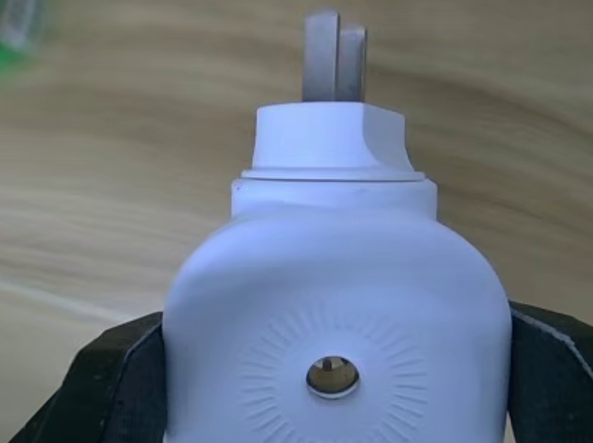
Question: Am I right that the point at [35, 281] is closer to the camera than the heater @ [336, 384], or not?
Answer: No.

